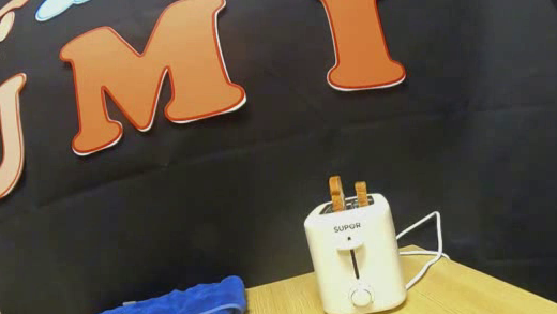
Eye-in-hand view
(1) Locate a folded blue cloth and estimate the distance from the camera (cm).
Solution: column 167, row 313, 60.5 cm
